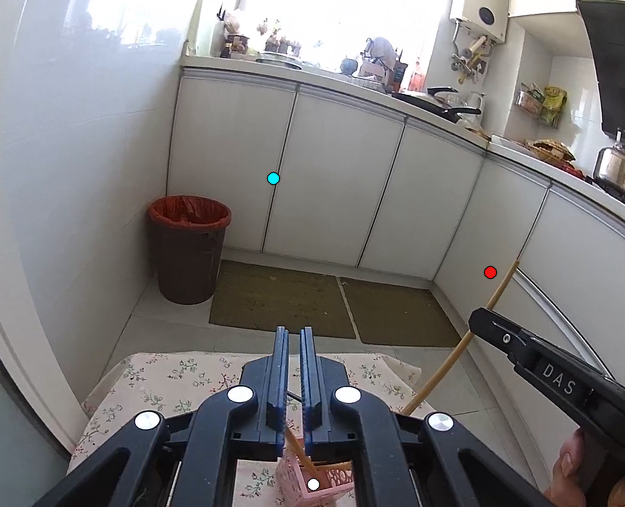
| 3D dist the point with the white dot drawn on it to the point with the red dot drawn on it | 38.8 inches. |
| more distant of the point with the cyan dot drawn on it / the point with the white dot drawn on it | The point with the cyan dot drawn on it. |
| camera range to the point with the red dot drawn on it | 38.4 inches. |
